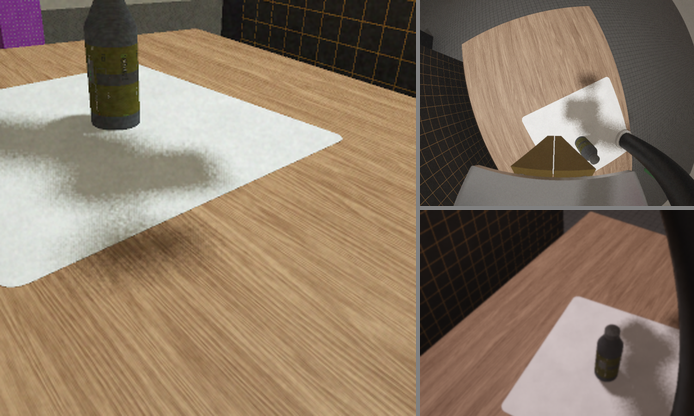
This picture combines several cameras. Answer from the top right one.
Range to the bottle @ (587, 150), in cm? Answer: 33.0
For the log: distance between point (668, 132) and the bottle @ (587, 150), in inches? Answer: 83.3
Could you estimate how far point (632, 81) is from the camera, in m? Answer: 1.152
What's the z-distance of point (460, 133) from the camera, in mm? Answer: 394
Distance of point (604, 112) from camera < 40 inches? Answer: yes
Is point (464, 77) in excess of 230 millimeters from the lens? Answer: yes
